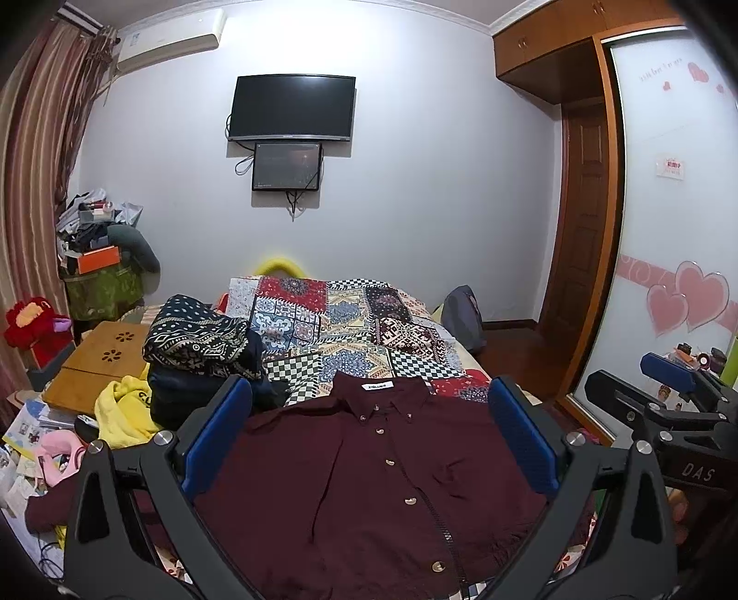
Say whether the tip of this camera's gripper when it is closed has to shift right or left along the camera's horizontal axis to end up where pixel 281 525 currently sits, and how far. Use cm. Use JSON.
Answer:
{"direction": "left", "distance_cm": 9.3}

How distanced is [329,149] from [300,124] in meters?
0.24

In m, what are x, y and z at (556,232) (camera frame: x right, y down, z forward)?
(1.546, -0.534, 1.931)

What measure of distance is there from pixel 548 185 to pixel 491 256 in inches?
33.45

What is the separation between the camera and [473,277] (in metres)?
1.99

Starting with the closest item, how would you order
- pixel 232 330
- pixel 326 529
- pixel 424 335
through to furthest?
pixel 326 529, pixel 232 330, pixel 424 335

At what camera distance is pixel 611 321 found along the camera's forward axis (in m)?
0.94

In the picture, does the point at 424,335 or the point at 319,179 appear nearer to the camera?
the point at 424,335

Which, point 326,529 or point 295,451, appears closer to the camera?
point 326,529

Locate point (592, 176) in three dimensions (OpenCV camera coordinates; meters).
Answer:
(1.647, -0.899, 1.473)

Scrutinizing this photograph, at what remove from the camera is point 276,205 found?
1.55 meters

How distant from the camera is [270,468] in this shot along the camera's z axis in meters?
0.32

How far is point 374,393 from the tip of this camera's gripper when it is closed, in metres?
0.42

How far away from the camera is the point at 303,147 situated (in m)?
1.41

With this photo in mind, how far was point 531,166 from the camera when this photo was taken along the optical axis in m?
1.80

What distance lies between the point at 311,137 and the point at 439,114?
0.86 m

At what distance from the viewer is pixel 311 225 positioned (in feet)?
5.37

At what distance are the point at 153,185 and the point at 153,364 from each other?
1.62m

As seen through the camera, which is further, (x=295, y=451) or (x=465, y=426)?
(x=465, y=426)

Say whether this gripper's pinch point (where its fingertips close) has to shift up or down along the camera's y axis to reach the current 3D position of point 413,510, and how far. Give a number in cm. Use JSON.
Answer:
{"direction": "down", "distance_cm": 18.9}

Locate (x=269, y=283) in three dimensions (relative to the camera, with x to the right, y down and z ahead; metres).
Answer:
(-0.345, -0.049, 0.936)

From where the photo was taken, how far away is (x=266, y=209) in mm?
1547

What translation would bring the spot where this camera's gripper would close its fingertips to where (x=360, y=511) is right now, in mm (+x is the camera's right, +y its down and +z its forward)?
(-10, 192, 108)

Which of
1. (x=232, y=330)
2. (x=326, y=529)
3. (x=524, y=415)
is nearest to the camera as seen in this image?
(x=524, y=415)

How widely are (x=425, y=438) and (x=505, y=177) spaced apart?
1.98 metres

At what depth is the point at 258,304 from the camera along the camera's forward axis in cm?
82.6

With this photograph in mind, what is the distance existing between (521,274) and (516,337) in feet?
1.69
